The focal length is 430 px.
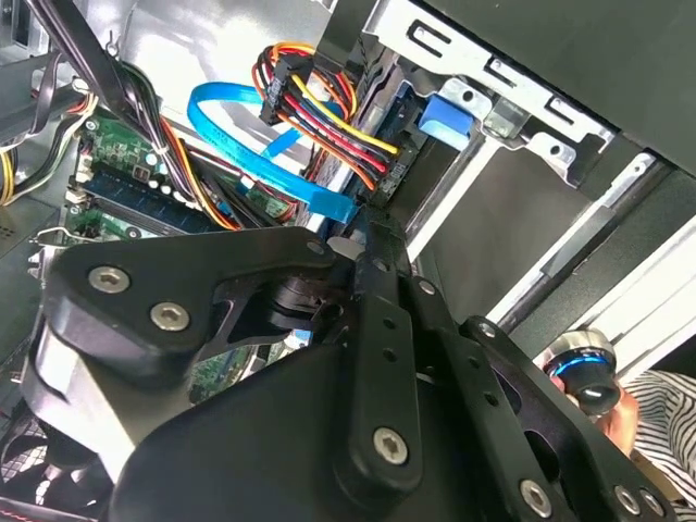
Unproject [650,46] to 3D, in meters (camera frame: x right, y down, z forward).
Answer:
(0.080, -0.056, 0.112)

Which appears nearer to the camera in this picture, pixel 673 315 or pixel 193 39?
pixel 193 39

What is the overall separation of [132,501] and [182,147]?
0.222 m

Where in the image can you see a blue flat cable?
(246,156)

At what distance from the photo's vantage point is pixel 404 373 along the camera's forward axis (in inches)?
3.15

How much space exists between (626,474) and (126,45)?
0.327 metres

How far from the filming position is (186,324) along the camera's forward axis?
0.232 ft

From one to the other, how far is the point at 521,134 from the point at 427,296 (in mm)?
68

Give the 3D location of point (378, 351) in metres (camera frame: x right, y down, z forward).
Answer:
(0.006, 0.018, 0.083)

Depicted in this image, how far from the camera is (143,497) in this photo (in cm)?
5.1

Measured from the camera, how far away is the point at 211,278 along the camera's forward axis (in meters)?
0.083

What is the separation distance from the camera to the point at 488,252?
0.757 ft

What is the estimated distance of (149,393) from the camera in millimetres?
68

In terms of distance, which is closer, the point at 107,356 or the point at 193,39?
the point at 107,356

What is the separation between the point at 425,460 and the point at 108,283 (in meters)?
0.061

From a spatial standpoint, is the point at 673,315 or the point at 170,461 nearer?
the point at 170,461

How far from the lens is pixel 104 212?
0.319 meters

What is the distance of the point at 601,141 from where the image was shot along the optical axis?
0.435 ft
